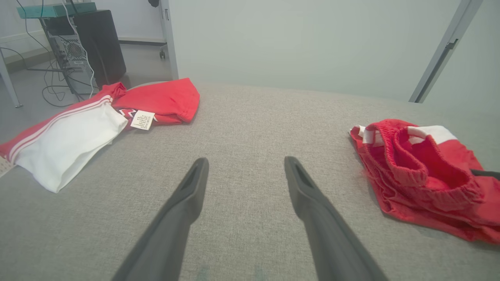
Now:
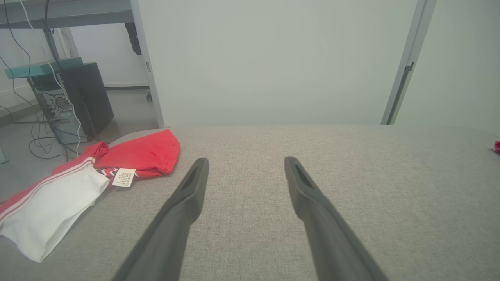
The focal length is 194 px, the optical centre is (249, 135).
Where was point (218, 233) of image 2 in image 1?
[240, 183]
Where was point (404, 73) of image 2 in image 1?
[444, 50]
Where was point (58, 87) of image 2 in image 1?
[72, 32]
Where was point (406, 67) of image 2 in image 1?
[448, 44]
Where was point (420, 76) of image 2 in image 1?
[459, 57]
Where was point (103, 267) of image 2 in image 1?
[121, 203]
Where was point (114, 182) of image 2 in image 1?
[132, 124]
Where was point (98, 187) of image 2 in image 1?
[116, 126]
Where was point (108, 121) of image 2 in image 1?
[120, 74]
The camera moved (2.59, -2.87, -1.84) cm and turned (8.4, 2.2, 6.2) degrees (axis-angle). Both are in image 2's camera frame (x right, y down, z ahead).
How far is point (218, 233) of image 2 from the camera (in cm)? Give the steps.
Match in image 1: (240, 183)
Lens distortion: small
With the camera's turn undone = (240, 183) rotated by (-8.4, -2.2, -6.2) degrees = (239, 216)
Parallax in x = 239 - 218 = 21 px
Pixels from centre = 239 - 249 = -10 px
Depth = (focal length * move right - pixels from centre * move ahead) / parallax = (194 * 2.59 - (-10) * (-1.84)) / 21 = (502.46 - 18.4) / 21 = 484.06 / 21 = 23.1 cm
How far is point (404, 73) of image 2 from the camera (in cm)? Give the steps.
Match in image 1: (444, 50)
Lens distortion: too large to triangulate
Depth ~ 74.2 cm
